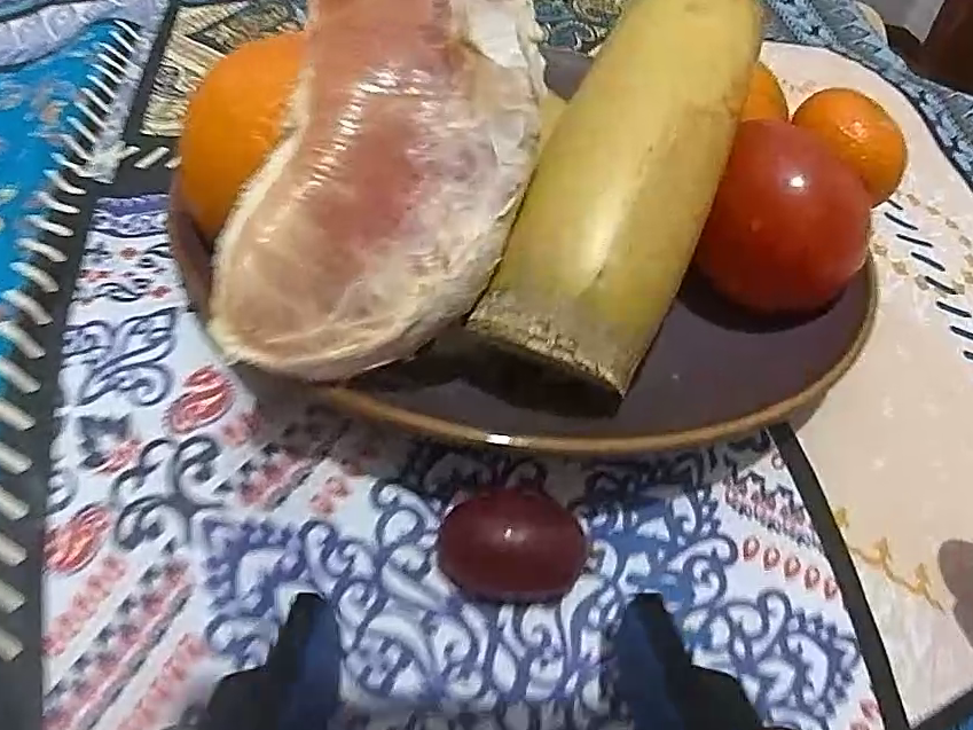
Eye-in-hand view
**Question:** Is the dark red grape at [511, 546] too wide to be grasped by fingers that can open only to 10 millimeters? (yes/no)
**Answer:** Yes

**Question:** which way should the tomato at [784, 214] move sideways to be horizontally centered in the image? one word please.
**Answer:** Left

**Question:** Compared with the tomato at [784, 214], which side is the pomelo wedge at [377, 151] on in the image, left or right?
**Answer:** Left

